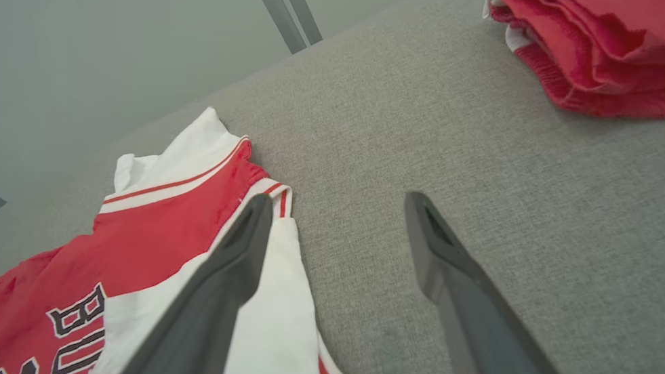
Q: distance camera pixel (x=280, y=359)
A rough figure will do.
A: 163 mm
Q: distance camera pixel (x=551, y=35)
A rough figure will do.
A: 171 mm
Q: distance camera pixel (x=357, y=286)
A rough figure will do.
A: 178 mm
